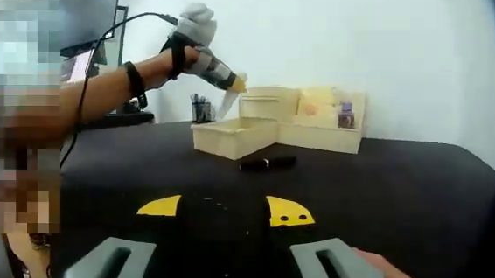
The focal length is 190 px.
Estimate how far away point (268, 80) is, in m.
0.710
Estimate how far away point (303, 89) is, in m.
0.545
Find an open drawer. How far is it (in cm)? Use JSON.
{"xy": [235, 138], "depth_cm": 34.2}
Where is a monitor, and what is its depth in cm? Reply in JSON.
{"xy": [93, 9], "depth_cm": 54.7}
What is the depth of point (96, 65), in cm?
107.8
